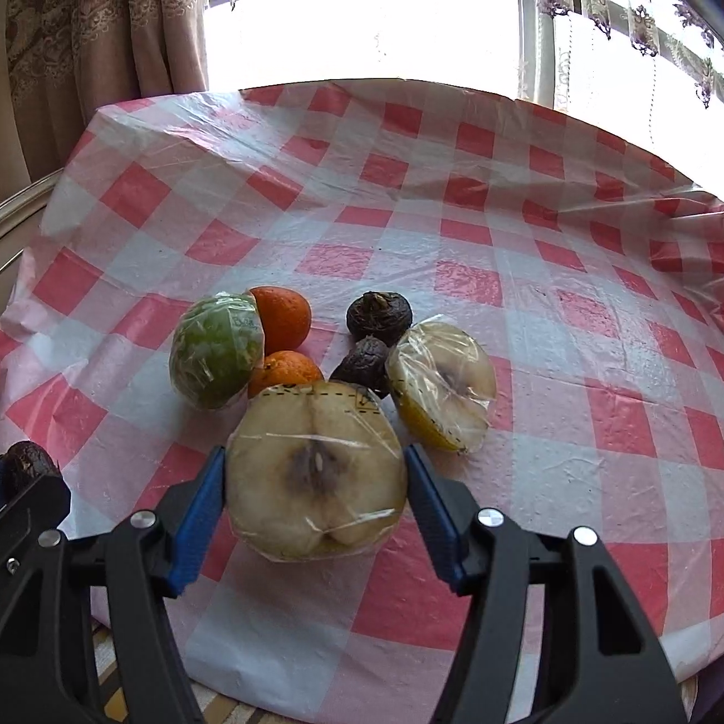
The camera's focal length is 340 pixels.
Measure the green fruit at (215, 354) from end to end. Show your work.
Real span ≈ 5.7 cm
Opposite edges: (212, 408), (220, 293)
Span in pixels = √((220 - 212)² + (408 - 293)²) = 115 px
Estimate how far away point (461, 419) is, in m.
0.140
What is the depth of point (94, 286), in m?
0.256
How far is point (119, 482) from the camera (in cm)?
15.1
